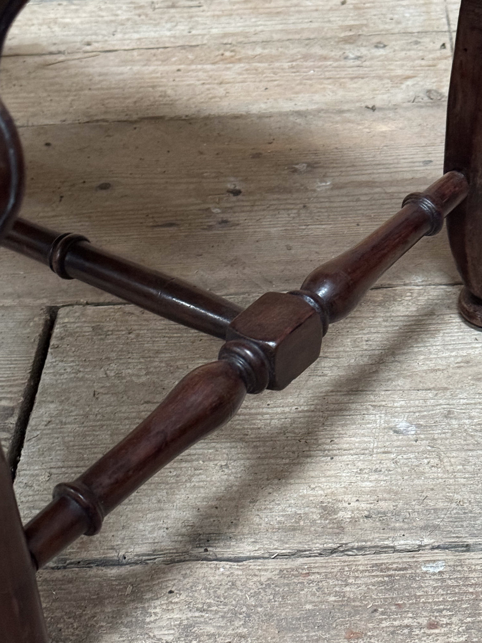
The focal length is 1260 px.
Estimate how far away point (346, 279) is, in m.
0.86
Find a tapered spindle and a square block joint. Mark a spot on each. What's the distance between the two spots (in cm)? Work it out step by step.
Tapered spindle: pixel (137, 456), depth: about 74.5 cm
Square block joint: pixel (280, 335), depth: about 80.0 cm
Offset across the image: about 11.2 cm
Depth offset = 80.0 - 74.5 = 5.5 cm
Distance = sqrt(offset across the image^2 + depth offset^2) = sqrt(11.2^2 + 5.5^2) = 12.5 cm
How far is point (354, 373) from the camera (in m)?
1.00
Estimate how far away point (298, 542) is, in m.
0.86
